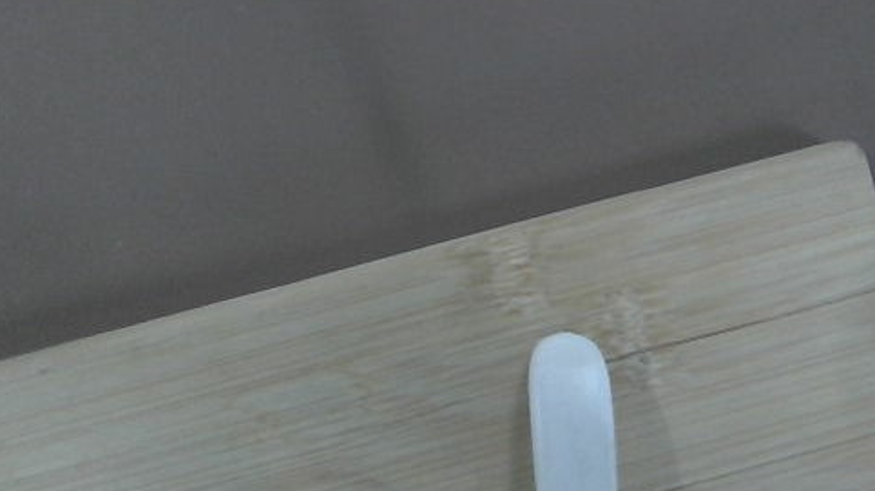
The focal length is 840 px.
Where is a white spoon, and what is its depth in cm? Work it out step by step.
Location: (571, 403)
Endpoints: (535, 462), (615, 456)
Size in pixels = sqrt((615 - 535)^2 + (462 - 456)^2) = 80 px
True size: about 1.6 cm
Distance from the camera = focal length * true size / size in pixels = 840 * 1.6 / 80 = 16.8 cm
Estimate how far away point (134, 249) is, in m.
0.200
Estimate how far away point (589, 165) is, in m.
0.203
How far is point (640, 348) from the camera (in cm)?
18.6
